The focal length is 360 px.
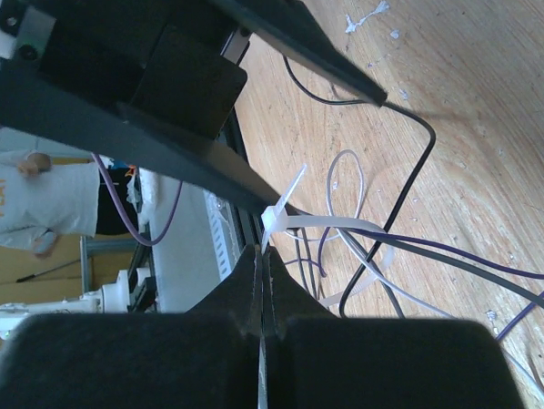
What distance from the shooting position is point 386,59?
8.94 inches

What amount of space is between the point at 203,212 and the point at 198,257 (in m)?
0.072

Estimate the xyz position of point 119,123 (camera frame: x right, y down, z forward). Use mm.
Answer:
(-55, -29, 130)

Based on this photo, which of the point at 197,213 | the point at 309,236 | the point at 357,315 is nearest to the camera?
the point at 357,315

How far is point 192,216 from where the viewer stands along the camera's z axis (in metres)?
0.567

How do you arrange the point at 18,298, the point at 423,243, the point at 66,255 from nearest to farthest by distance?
the point at 423,243, the point at 18,298, the point at 66,255

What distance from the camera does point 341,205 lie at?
26.5 cm

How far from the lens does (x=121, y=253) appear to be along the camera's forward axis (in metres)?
3.216

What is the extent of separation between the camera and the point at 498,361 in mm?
32

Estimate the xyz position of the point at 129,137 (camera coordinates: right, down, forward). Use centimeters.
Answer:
(-5.2, -2.5, 13.1)

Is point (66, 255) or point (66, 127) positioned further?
point (66, 255)

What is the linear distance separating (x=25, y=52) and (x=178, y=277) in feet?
1.815

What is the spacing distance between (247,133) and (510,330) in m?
0.306

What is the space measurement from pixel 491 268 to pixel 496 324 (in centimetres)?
2.7

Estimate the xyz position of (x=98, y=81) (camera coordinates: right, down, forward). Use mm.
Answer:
(-63, -45, 130)

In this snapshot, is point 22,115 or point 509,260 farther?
point 509,260

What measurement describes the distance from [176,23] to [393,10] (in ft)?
0.499

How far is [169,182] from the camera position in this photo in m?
0.686

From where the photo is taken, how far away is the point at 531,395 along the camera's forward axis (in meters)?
0.154

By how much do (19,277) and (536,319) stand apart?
3.555 meters

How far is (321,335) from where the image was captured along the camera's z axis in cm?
3.3

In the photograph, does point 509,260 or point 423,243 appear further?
point 423,243

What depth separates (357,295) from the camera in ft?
0.820
